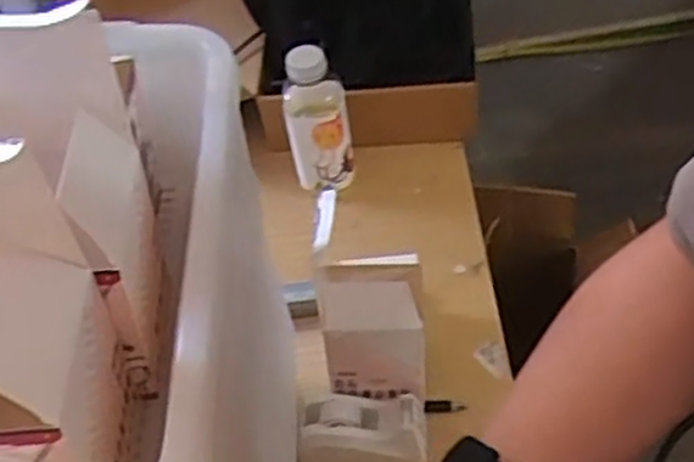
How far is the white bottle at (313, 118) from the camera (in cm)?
93.1
